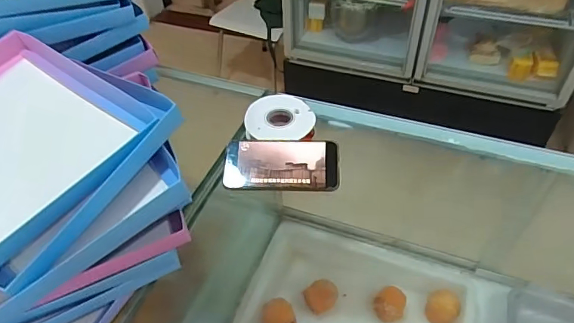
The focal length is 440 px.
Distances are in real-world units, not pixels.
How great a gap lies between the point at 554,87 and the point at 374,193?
0.789 m

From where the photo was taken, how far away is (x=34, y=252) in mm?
378

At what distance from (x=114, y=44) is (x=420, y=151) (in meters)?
1.303

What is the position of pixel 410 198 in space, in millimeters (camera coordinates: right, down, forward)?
(480, 142, 1695)

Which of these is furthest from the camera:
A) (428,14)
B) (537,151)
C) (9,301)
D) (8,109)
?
(428,14)

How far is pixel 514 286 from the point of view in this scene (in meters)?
0.834

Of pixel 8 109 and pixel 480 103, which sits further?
pixel 480 103

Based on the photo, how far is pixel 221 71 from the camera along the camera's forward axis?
7.891 ft

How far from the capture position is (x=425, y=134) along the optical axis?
68.0cm

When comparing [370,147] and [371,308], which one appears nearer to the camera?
[371,308]

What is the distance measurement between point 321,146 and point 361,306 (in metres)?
0.366

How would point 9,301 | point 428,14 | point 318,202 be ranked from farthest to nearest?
point 318,202 > point 428,14 > point 9,301

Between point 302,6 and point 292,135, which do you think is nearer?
point 292,135

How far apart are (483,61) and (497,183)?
585mm

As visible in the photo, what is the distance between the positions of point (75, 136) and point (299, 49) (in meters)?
1.505

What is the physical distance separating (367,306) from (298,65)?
139.4 cm

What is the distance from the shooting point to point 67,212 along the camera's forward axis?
1.297 feet

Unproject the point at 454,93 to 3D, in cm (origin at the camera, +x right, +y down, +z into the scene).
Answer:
(69.9, -28.2, 181.8)

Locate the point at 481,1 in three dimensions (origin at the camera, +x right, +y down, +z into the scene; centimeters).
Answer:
(71.8, -59.1, 161.1)

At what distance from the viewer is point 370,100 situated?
1991 mm

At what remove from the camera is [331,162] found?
0.613 meters

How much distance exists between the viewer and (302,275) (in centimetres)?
86.5

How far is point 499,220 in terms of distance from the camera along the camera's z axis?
59.66 inches
